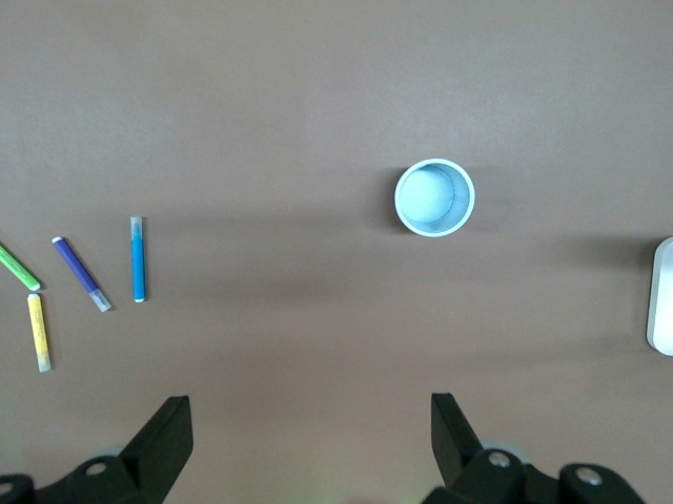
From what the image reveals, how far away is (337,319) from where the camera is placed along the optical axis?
60.8cm

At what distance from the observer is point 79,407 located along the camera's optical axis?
2.237 ft

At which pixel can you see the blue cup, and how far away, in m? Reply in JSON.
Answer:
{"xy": [435, 198], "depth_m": 0.556}

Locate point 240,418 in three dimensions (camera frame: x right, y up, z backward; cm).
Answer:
(-16.1, -26.9, -65.9)

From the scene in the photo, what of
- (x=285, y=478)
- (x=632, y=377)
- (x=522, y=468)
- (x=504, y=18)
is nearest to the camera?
(x=522, y=468)

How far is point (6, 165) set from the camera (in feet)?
1.963

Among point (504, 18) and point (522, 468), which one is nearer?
point (522, 468)

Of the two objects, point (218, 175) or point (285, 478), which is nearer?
point (218, 175)

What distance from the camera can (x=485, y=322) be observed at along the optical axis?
589 mm

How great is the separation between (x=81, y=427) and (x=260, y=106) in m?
0.617

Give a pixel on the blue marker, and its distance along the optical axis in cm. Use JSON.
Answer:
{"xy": [137, 260], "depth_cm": 60.1}

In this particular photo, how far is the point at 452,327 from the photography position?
0.595m

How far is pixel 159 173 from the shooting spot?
58.3 cm

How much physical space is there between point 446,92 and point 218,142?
31.5 cm

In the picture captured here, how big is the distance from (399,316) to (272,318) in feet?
0.620

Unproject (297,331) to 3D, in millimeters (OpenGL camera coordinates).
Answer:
(-64, -118, -617)

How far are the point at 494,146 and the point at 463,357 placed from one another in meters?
0.305

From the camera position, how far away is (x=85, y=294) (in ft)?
2.079

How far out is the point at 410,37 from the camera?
517 millimetres
